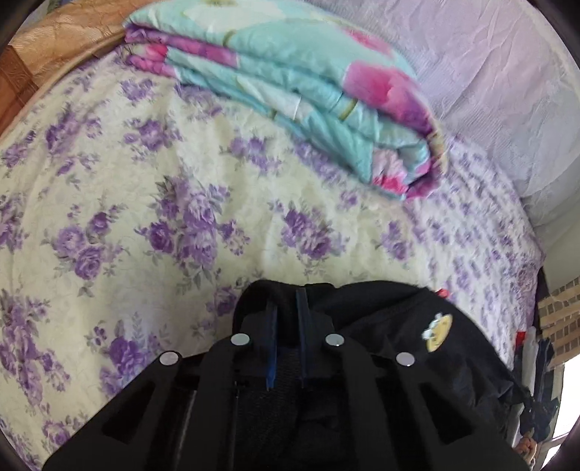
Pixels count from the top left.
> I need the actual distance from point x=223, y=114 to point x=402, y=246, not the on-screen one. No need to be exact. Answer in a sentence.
Point x=402, y=246 lies at a distance from point x=223, y=114 of about 0.22 m.
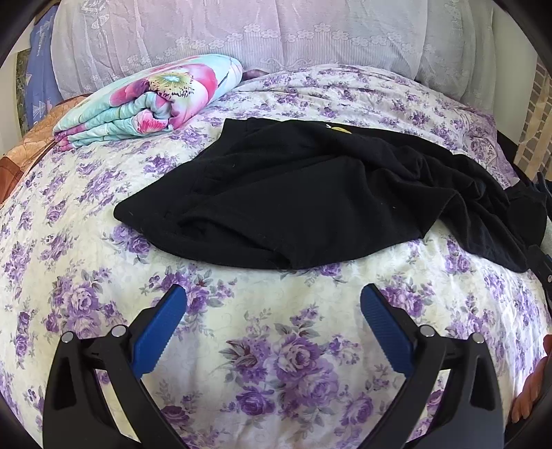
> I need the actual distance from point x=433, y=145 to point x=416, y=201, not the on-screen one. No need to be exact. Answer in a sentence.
Point x=416, y=201 lies at a distance from point x=433, y=145 of about 0.18 m.
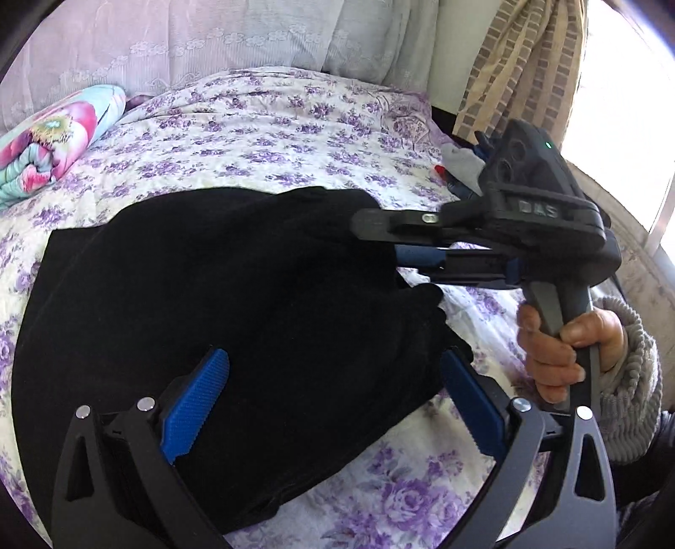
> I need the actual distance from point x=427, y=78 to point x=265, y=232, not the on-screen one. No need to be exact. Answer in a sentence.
Point x=265, y=232 lies at a distance from point x=427, y=78 of about 1.06 m.
